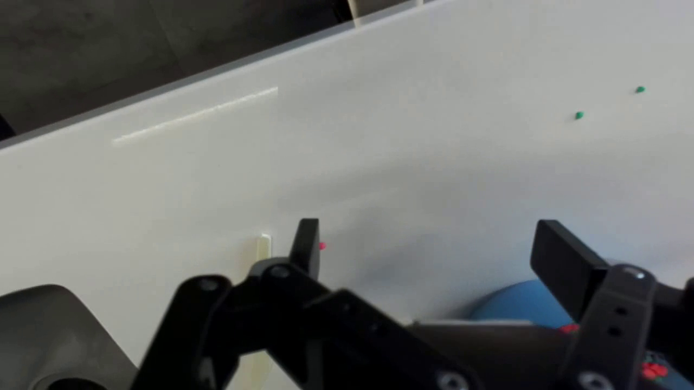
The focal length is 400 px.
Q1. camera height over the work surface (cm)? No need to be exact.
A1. About 22 cm.

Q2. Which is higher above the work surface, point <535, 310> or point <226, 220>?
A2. Point <535, 310>.

